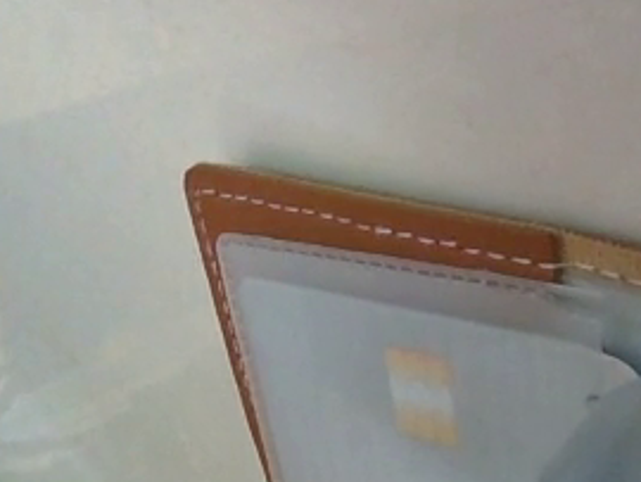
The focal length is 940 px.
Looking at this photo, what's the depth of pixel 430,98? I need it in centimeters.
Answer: Approx. 9.4 centimeters.
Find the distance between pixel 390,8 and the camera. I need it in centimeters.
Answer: Approx. 9.4 centimeters.
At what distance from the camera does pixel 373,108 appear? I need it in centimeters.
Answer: Approx. 10.2 centimeters.
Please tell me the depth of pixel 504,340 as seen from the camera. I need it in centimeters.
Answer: Approx. 9.3 centimeters.
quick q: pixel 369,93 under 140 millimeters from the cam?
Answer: Yes.
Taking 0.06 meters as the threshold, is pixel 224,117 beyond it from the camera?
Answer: Yes.
